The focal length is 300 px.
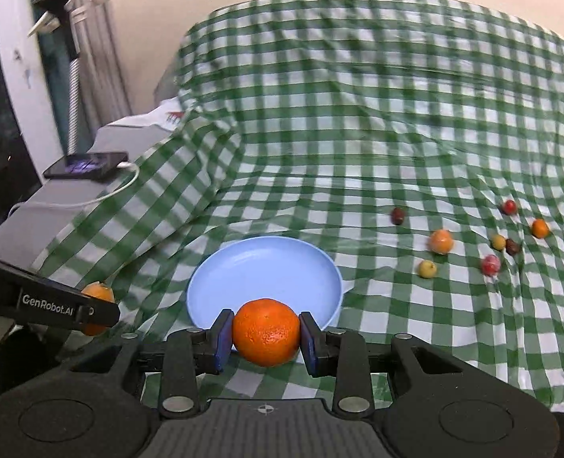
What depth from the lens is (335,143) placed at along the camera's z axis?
65.9 cm

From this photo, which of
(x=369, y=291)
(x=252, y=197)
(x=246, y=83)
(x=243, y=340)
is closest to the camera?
(x=243, y=340)

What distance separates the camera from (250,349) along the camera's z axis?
12.3cm

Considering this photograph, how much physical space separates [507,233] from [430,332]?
0.963 feet

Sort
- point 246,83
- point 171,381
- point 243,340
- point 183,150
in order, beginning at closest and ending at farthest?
point 171,381 → point 243,340 → point 183,150 → point 246,83

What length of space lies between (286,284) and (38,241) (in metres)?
0.34

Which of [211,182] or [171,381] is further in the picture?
[211,182]

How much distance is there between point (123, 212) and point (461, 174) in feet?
2.16

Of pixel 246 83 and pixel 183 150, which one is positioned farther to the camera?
pixel 246 83

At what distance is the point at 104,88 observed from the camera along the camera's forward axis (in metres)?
0.83

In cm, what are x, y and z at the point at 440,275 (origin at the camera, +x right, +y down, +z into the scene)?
(23.5, 6.5, 39.2)

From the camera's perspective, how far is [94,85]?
74.7 cm

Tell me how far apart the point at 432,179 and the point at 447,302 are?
0.33 metres

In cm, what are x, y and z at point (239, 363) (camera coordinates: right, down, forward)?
(-4.7, 15.2, 31.1)

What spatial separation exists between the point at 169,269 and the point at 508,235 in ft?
1.96

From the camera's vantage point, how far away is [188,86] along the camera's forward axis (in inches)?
27.44

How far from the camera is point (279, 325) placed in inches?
5.02

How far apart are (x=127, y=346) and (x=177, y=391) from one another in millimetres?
31

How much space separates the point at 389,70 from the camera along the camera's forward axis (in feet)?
1.95

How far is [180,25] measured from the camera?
2.627ft

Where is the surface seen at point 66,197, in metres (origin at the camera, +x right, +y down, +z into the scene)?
(-0.318, -0.052, 0.357)

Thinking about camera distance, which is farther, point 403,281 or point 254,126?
point 254,126

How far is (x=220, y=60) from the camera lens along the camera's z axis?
25.70 inches
